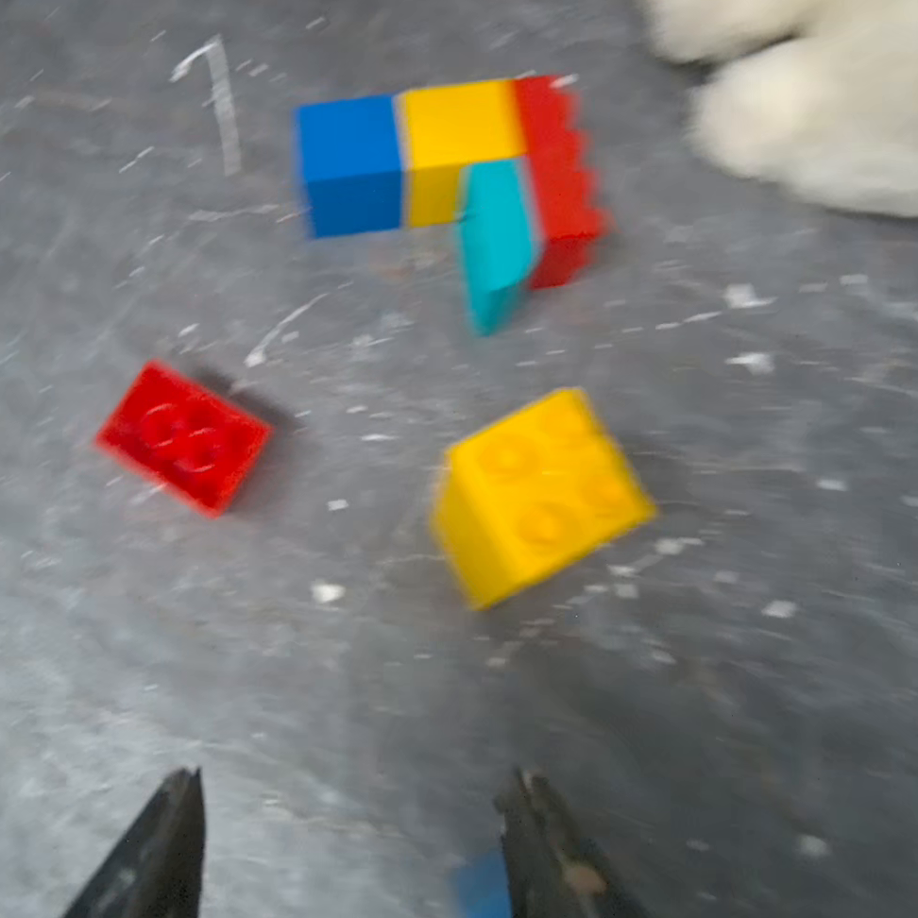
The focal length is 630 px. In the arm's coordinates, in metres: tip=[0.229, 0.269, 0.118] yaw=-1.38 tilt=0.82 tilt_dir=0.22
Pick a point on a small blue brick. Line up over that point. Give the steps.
Small blue brick: pixel (480, 907)
Going straight down, the gripper lands at: (379, 747)
Gap right in the image ≈ 0.028 m
Gap up in the image ≈ -0.038 m
Image right, in the arm's axes = (cos(yaw), sin(yaw)) = (cos(-1.38), sin(-1.38)) = (0.190, -0.982)
Image up, in the arm's axes = (-sin(yaw), cos(yaw)) = (0.982, 0.190)
Move = gap right × image right + gap up × image up = 0.028 × (0.190, -0.982) + (-0.038) × (0.982, 0.190) = (-0.032, -0.035) m
Target = tip + move = (0.229, 0.269) + (-0.032, -0.035) = (0.197, 0.234) m
Length of the move = √((-0.032)² + (-0.035)²) = 0.047 m
Lined up before the move (within 0.02 m)? 0.047 ≥ 0.02, so no
